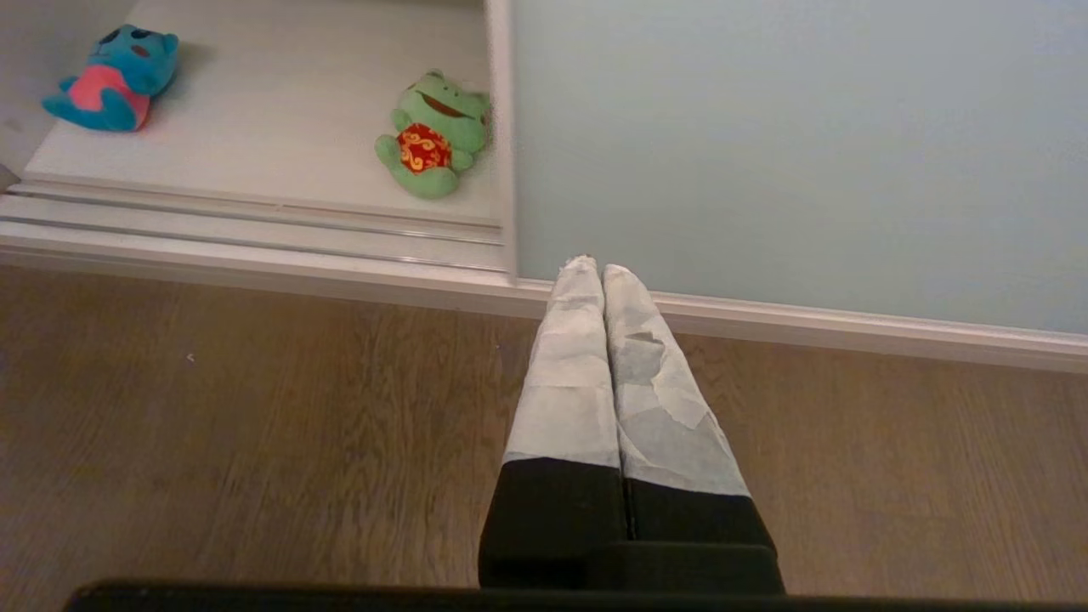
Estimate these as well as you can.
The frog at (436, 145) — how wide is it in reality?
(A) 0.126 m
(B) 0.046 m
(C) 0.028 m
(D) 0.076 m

A

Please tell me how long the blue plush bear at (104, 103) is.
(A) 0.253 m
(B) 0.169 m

B

